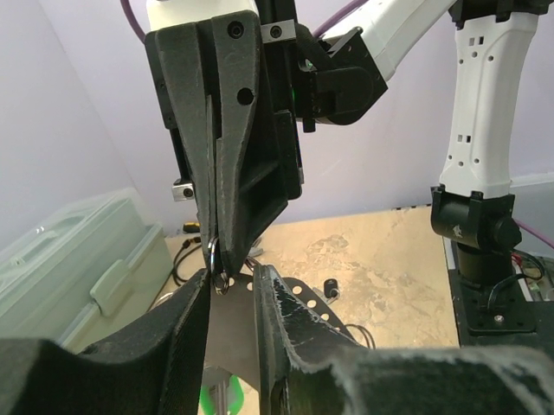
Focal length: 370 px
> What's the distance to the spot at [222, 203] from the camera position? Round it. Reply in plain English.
0.15 m or so.
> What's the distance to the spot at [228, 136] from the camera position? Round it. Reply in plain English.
0.16 m or so.
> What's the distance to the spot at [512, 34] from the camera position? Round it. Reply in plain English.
0.38 m or so.
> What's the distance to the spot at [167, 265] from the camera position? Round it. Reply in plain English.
0.80 m or so.
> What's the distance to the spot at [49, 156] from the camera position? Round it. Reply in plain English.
0.78 m or so.
